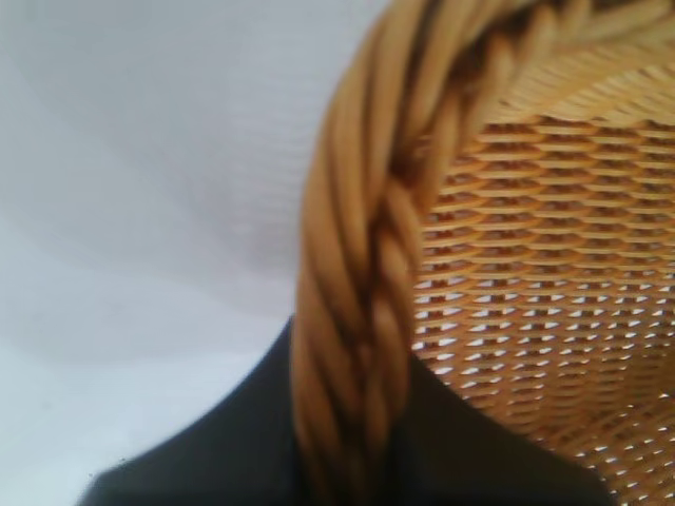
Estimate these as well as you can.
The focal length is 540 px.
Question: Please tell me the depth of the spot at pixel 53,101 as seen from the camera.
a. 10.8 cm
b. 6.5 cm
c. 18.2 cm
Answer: c

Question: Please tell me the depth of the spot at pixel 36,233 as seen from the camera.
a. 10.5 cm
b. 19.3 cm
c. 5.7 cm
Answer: b

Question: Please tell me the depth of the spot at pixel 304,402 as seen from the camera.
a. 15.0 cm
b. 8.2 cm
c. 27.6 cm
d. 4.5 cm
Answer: b

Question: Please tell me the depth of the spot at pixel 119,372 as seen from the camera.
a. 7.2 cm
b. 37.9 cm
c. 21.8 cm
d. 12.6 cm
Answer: c

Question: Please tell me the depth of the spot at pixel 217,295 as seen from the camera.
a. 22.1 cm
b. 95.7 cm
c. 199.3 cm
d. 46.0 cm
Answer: a

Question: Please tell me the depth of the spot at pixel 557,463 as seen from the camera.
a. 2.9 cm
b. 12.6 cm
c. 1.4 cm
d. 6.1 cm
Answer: d

